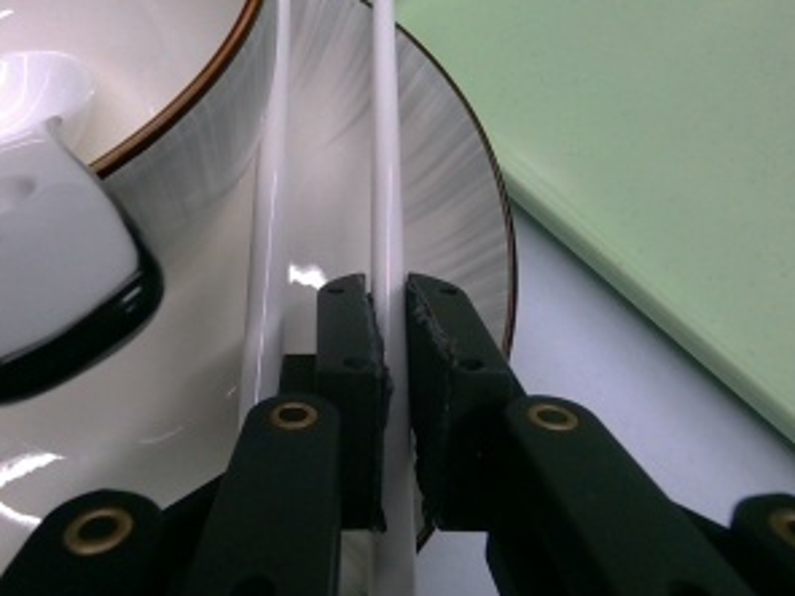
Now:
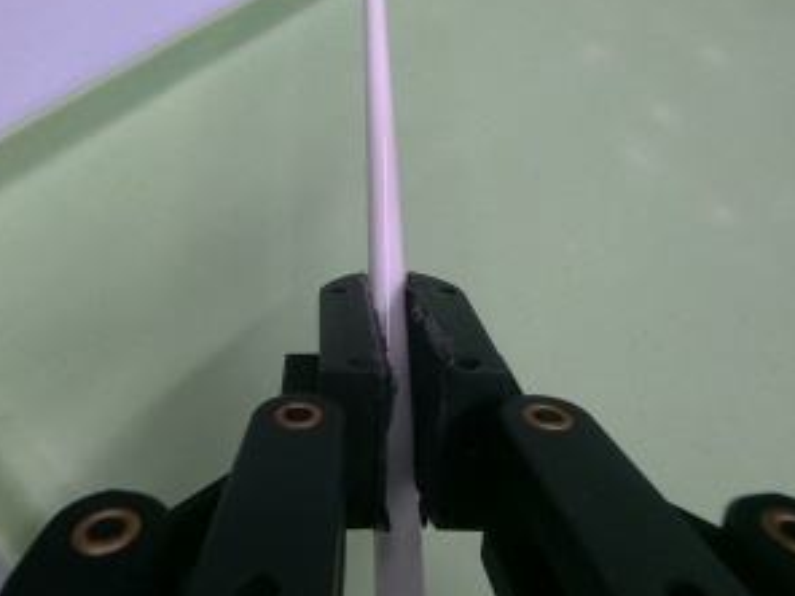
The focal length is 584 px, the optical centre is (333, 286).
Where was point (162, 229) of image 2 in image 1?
[567, 13]
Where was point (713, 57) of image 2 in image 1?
out of view
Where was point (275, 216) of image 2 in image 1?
[659, 8]
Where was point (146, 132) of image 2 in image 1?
out of view
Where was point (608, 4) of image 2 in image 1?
out of view
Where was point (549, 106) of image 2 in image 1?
out of view
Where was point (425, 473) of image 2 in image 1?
on the gripper
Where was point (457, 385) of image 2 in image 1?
on the gripper
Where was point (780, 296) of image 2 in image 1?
out of view
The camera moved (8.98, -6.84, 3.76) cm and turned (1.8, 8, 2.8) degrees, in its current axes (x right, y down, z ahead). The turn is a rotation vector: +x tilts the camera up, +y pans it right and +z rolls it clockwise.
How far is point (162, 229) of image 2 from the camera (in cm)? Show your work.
In image 1: (567, 13)
Lens distortion: small
Without the rotation = (567, 13) rotated by (-1.8, -8, -2.8) degrees = (462, 37)
Shift in x = 462 - 162 = 300 px
Pixels from centre = 462 - 333 = 129 px
Depth = (focal length * move right - pixels from centre * move ahead) / shift = (584 * 8.98 - 129 * 3.76) / 300 = (5244.32 - 485.04) / 300 = 4759.28 / 300 = 15.9 cm
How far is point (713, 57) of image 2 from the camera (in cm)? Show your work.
In image 1: out of view, so can't triangulate
Depth by eye: about 22.0 cm
